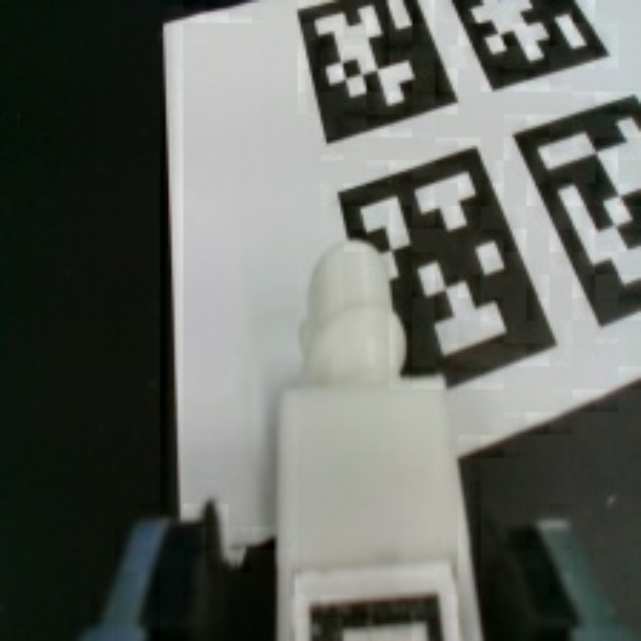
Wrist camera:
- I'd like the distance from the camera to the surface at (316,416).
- approximately 0.077 m
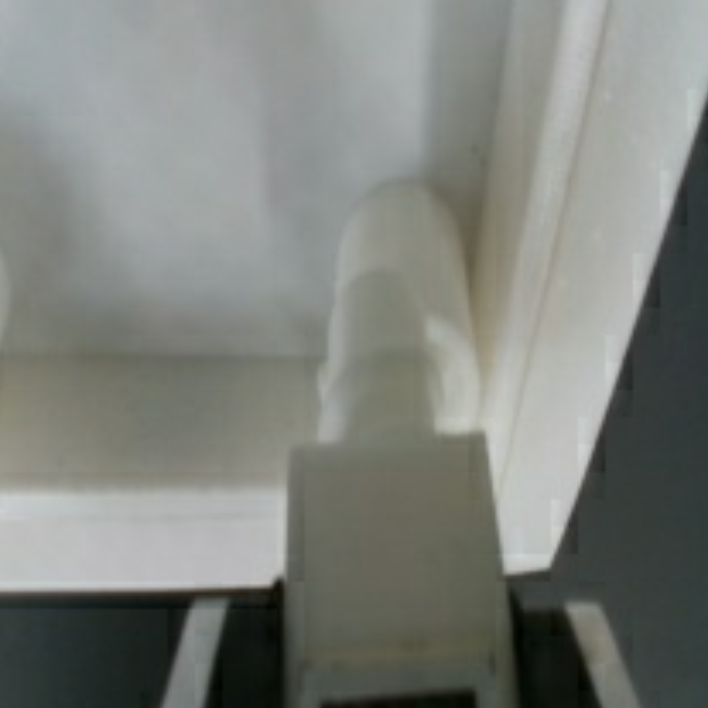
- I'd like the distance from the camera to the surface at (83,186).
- approximately 0.130 m
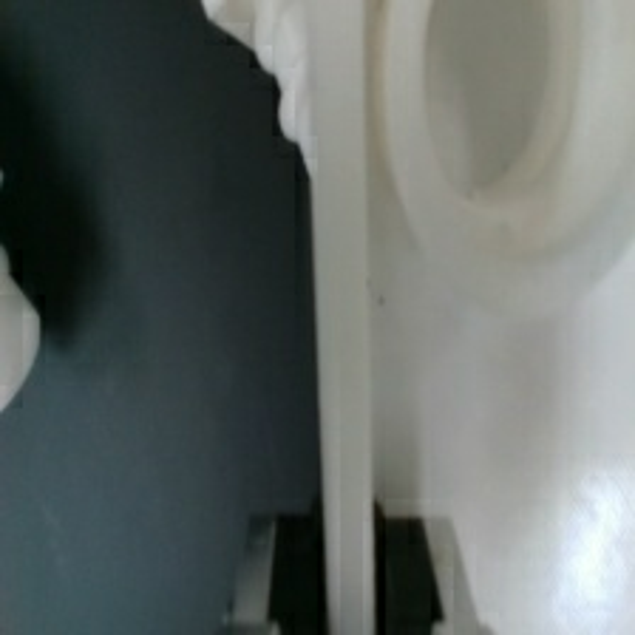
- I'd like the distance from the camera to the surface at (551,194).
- approximately 0.074 m
